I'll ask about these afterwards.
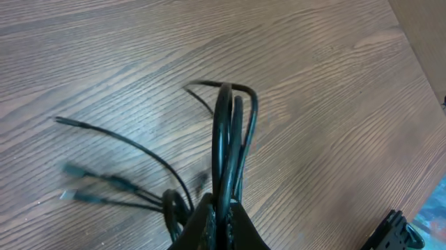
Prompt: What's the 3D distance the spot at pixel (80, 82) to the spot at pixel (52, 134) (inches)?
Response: about 2.9 inches

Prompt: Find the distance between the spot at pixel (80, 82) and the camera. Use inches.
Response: about 11.8 inches

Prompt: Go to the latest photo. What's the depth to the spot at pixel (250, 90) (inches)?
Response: about 16.0 inches

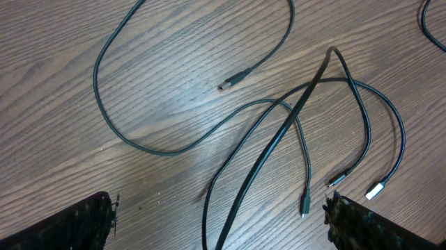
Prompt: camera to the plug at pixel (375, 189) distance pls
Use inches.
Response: about 13.0 inches

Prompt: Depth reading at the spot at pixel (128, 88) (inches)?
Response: about 10.9 inches

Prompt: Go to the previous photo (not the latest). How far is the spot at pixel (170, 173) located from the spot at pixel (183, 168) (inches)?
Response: about 0.8 inches

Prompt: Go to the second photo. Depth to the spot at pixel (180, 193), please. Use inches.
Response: about 11.3 inches

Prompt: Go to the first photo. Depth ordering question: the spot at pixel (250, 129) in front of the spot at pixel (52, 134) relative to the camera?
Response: no

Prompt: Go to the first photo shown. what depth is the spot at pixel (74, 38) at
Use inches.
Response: about 12.1 inches

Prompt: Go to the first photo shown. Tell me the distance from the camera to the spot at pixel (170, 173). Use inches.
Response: about 12.8 inches

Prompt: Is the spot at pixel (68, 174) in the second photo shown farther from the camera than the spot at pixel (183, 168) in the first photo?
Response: no

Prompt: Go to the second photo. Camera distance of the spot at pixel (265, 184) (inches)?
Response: about 12.1 inches

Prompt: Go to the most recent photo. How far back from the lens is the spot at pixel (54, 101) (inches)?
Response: about 10.4 inches

